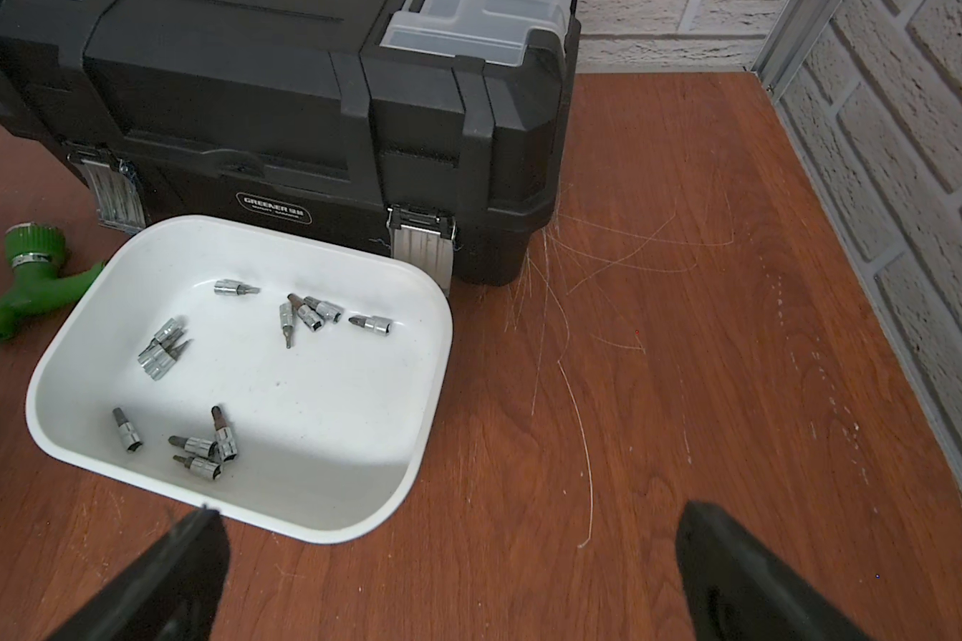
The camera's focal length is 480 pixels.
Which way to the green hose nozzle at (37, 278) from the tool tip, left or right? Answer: Left
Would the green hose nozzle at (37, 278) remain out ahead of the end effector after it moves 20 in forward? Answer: No
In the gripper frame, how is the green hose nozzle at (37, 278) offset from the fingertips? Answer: Left by 12.8 in, then down by 3.5 in, then forward by 10.3 in
